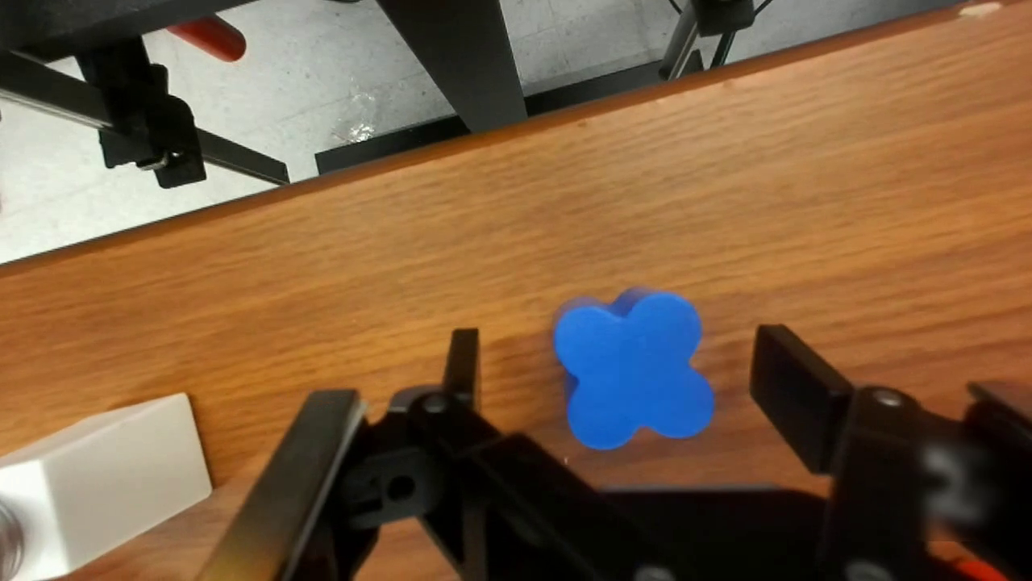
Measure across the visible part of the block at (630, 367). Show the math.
Real span ~ 3.1 cm
Edges: (569, 379), (691, 357)
Span in pixels = sqrt((691 - 569)**2 + (379 - 357)**2) = 124 px
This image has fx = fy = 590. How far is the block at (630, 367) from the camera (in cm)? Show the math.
Distance = focal length * real span / span in pixels = 590 * 3.1 / 124 = 14.8 cm
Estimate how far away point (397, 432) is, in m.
0.12
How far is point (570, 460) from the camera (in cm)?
18.6
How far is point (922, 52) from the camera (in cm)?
17.6
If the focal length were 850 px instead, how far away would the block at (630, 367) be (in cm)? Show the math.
Distance = focal length * real span / span in pixels = 850 * 3.1 / 124 = 21.2 cm
